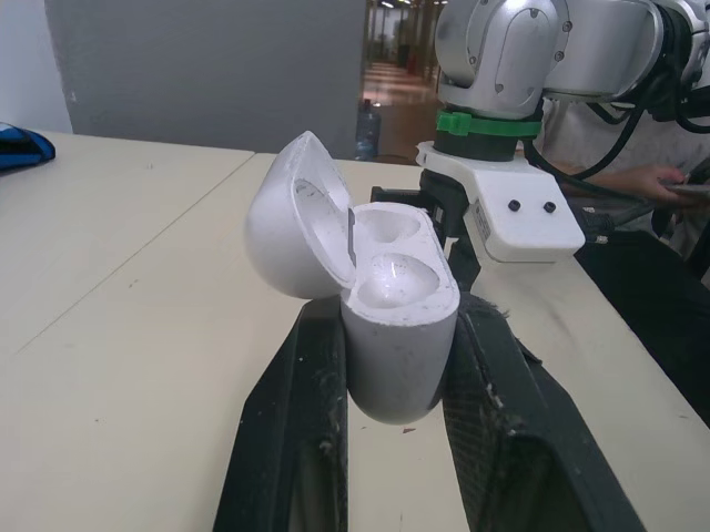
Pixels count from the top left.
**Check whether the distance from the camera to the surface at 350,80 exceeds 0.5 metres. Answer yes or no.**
yes

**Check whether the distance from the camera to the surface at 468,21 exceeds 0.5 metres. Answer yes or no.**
no

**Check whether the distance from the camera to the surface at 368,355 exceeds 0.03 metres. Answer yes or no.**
yes

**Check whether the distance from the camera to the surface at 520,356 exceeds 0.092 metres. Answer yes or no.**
no

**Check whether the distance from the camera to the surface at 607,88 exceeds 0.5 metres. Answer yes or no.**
no

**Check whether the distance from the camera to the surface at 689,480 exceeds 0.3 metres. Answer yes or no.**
no

